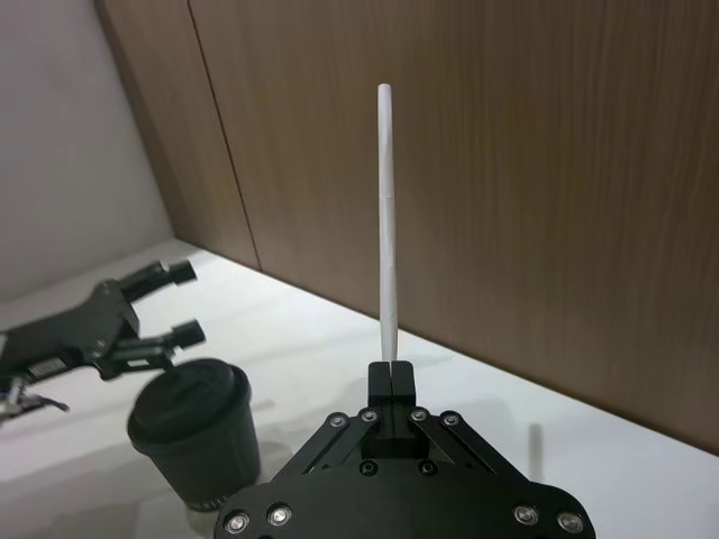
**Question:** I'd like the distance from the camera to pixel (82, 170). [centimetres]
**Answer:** 83 centimetres.

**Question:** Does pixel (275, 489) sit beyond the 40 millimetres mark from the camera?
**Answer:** Yes.

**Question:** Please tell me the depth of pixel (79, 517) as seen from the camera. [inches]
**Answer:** 14 inches.

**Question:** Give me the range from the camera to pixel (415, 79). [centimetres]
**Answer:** 37 centimetres.

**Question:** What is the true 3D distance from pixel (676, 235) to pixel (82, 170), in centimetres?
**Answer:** 93 centimetres.

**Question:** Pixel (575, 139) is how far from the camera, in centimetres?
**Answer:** 30 centimetres.

